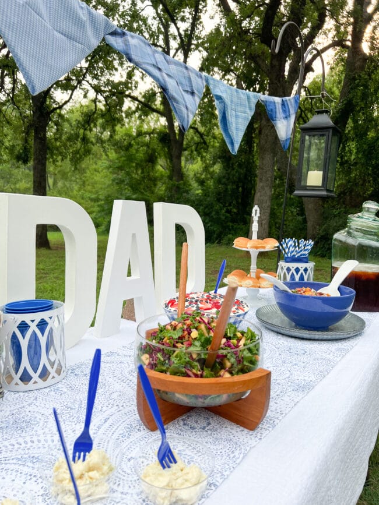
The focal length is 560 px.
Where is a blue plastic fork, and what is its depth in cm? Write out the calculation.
Location: (85, 435)
Endpoints: (74, 462), (99, 349)
Size in pixels = √((99 - 74)² + (462 - 349)²) = 116 px
Real size ≈ 18.9 cm
Depth = focal length · real size / size in pixels = 560 · 18.9 / 116 = 91.2 cm
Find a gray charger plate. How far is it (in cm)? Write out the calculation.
Location: (294, 330)
Endpoints: (256, 317), (361, 331)
Size in pixels = √((361 - 256)² + (331 - 317)²) = 106 px
Real size ≈ 30.1 cm
Depth = focal length · real size / size in pixels = 560 · 30.1 / 106 = 159.0 cm
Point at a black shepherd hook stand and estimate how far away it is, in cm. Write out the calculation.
Location: (299, 89)
Endpoints: (276, 265), (299, 28)
Size in pixels = √((299 - 276)² + (265 - 28)²) = 238 px
Real size ≈ 108.8 cm
Depth = focal length · real size / size in pixels = 560 · 108.8 / 238 = 256.0 cm
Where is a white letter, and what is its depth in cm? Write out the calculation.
Location: (117, 268)
Endpoints: (116, 332), (133, 202)
Size in pixels = √((133 - 116)² + (332 - 202)²) = 131 px
Real size ≈ 37.1 cm
Depth = focal length · real size / size in pixels = 560 · 37.1 / 131 = 158.6 cm
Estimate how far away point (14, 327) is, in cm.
116.5
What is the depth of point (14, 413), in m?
1.094
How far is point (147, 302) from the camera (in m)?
1.665
